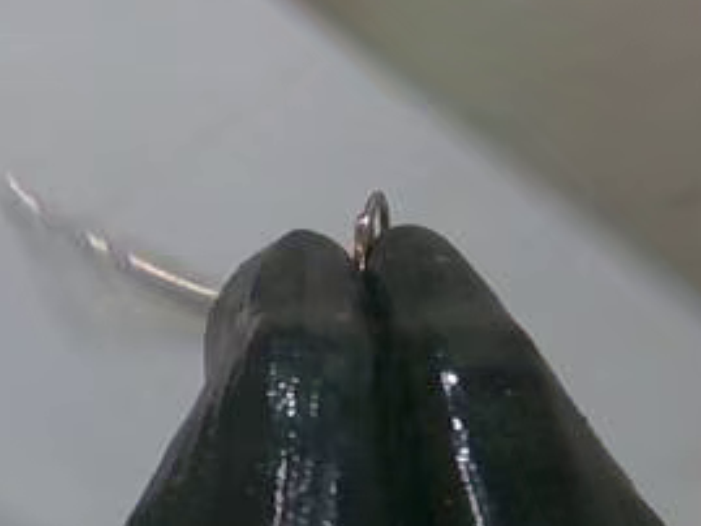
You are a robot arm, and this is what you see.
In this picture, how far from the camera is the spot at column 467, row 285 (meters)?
approx. 0.084 m
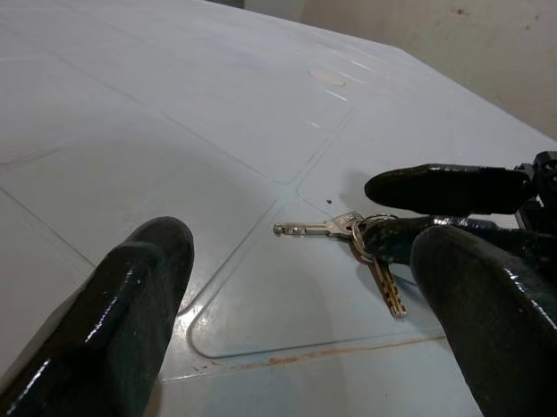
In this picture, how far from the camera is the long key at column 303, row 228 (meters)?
approx. 0.176 m
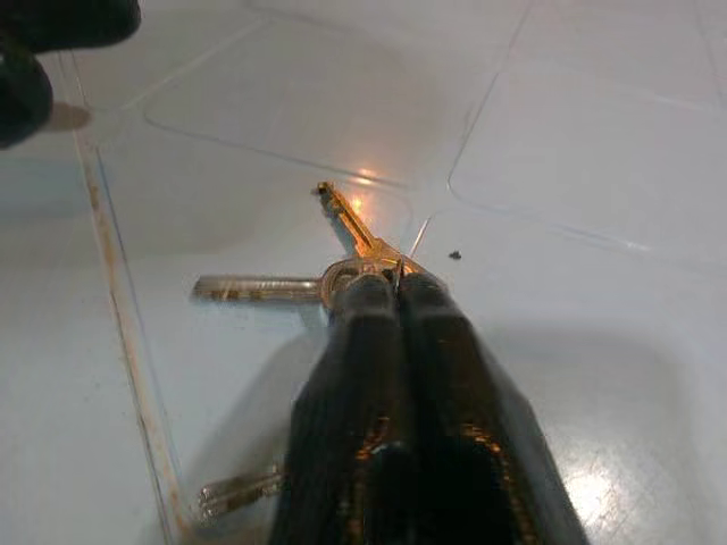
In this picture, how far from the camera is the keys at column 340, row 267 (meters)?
approx. 0.124 m
